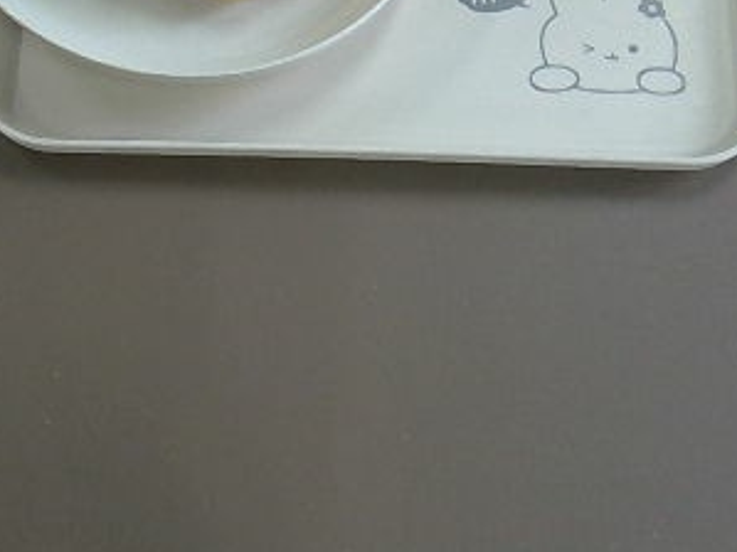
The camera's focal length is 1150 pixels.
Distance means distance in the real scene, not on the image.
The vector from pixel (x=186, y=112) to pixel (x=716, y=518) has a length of twenty-four centimetres.
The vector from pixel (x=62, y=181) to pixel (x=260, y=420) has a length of twelve centimetres.
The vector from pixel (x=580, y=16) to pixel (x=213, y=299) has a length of nineteen centimetres.
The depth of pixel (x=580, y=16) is forty-seven centimetres.
